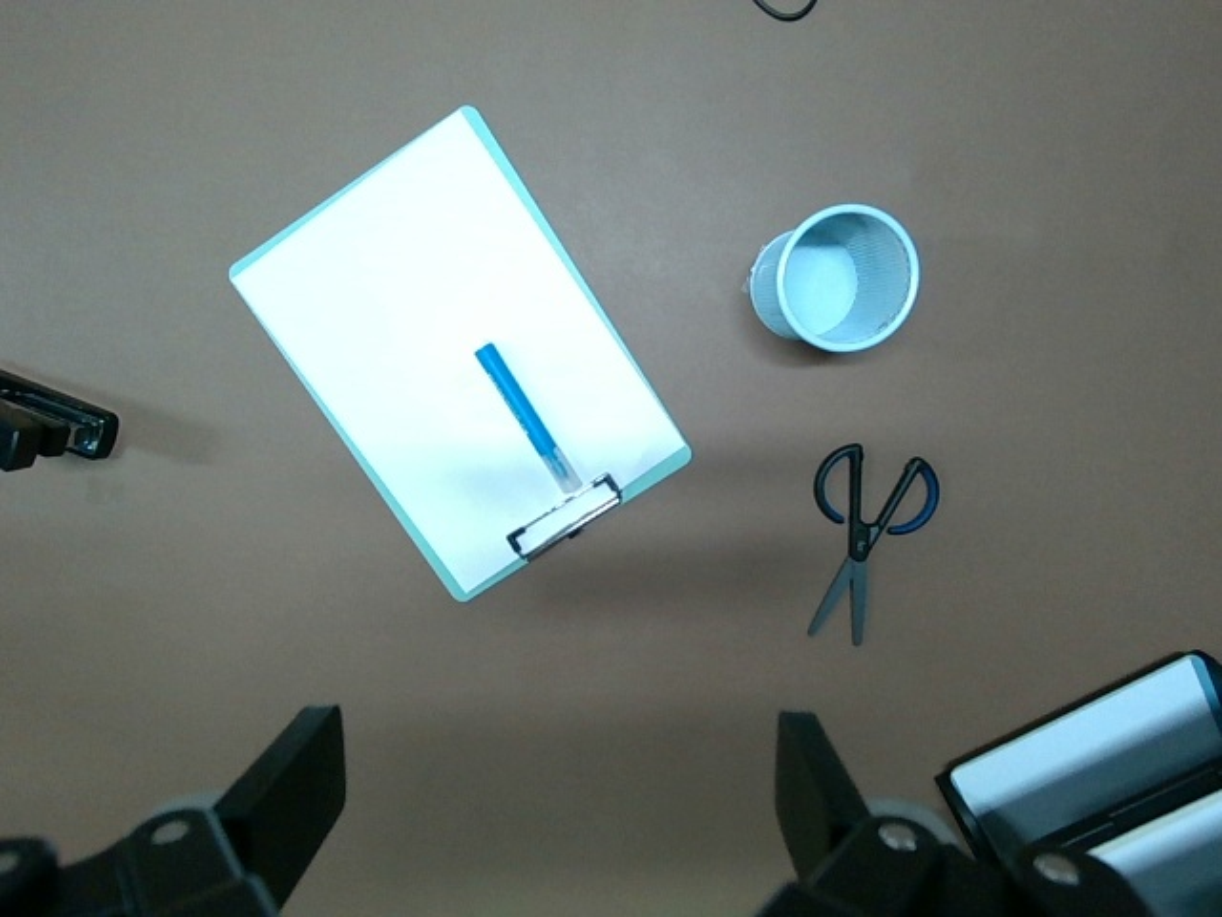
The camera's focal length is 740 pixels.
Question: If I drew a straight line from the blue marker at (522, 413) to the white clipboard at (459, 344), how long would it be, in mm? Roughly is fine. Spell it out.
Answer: Seventy-two millimetres

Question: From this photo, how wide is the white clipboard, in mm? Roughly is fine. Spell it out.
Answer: Two hundred twenty-one millimetres

